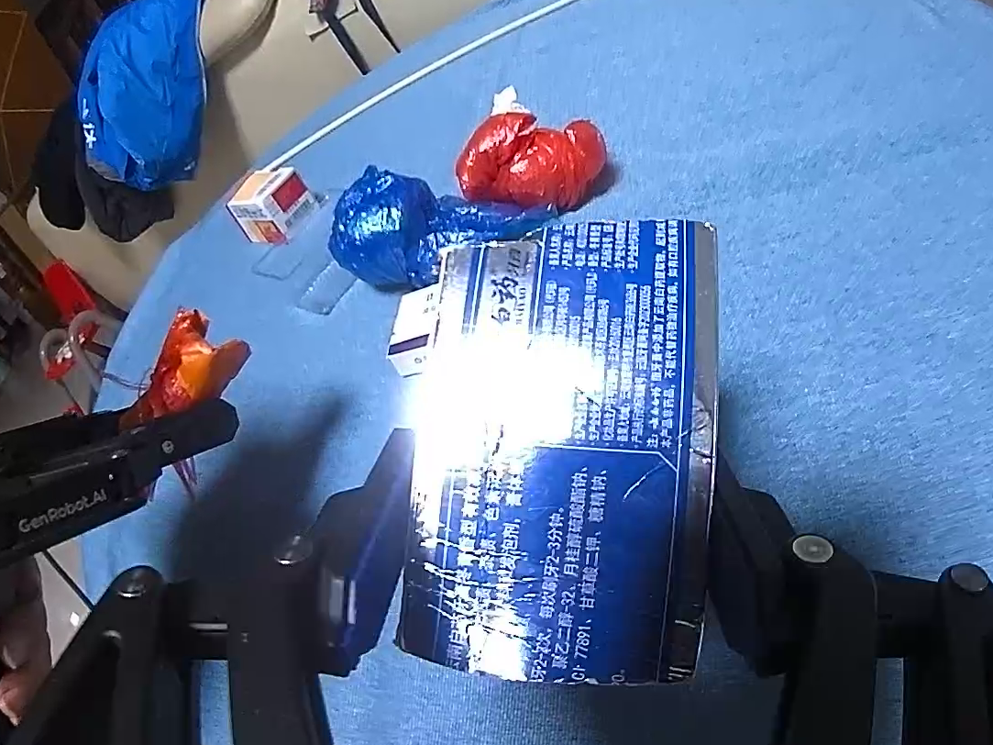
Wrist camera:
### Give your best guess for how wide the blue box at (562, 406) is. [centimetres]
5.3 centimetres

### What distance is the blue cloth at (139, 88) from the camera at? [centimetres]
75.8 centimetres

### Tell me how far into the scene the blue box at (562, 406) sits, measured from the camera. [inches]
3.9 inches

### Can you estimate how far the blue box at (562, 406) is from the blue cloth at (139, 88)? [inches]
40.9 inches

